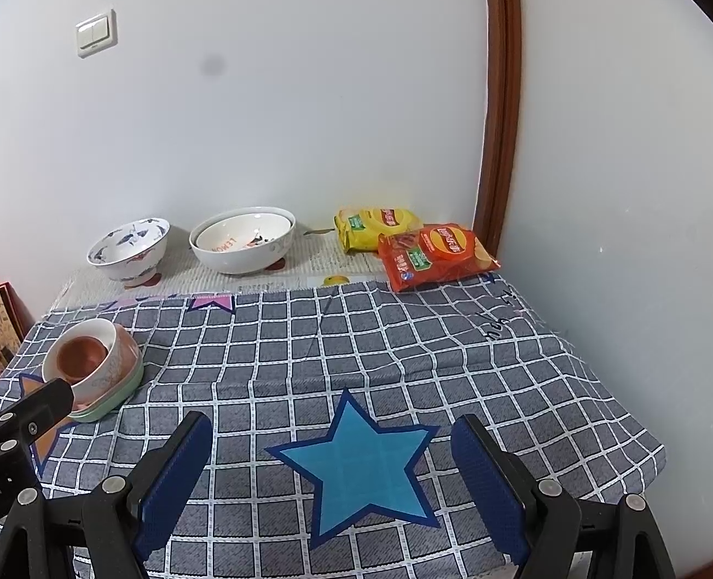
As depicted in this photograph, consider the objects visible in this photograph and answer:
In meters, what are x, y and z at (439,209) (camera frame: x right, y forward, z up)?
(0.194, 0.763, 0.189)

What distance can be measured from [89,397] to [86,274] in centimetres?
46.2

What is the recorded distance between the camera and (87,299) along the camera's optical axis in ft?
1.664

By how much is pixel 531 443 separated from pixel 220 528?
32.8cm

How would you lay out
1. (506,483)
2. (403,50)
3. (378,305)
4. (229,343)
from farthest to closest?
1. (403,50)
2. (378,305)
3. (229,343)
4. (506,483)

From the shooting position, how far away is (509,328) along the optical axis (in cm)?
43.6

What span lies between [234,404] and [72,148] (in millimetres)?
657

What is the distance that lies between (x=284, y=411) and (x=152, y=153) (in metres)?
0.570

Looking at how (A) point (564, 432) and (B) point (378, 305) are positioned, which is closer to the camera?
(A) point (564, 432)

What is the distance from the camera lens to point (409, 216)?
66.4 cm

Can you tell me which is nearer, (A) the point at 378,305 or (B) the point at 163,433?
(B) the point at 163,433

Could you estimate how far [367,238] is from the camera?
2.005 ft

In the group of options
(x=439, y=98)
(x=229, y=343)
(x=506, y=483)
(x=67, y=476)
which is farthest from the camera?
(x=439, y=98)

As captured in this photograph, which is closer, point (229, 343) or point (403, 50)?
point (229, 343)

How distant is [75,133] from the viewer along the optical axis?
0.467 meters

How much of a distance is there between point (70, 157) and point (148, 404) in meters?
0.593

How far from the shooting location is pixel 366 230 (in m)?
0.613

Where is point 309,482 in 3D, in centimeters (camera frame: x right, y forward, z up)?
(-4.2, 27.6, -17.9)

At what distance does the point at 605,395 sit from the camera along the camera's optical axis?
1.265ft

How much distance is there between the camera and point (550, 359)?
0.404 m

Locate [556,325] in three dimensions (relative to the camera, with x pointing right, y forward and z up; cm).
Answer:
(40.4, 59.0, -6.2)

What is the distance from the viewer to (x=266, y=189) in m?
0.656

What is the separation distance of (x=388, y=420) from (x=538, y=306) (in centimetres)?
48.1
